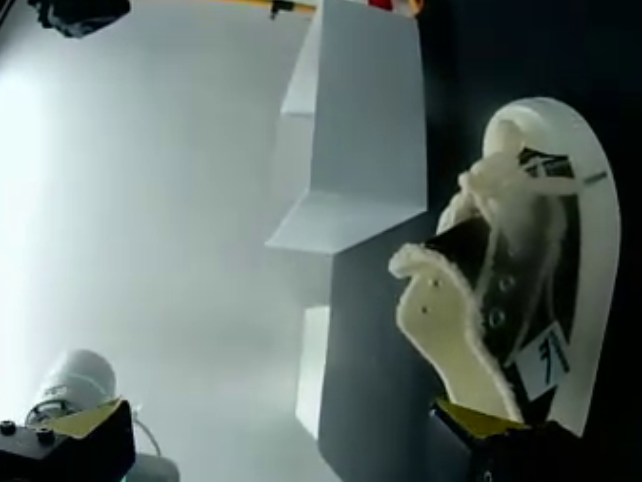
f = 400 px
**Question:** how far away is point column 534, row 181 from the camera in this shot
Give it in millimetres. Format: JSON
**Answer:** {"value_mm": 199}

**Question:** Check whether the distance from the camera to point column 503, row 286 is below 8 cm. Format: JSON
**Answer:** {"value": false}

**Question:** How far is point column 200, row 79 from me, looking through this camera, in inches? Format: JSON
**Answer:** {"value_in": 66.8}

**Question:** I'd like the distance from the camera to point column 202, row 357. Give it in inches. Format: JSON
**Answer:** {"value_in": 60.5}

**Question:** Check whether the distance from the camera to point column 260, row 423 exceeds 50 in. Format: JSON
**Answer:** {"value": true}

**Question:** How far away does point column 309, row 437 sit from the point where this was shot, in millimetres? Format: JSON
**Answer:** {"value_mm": 1588}

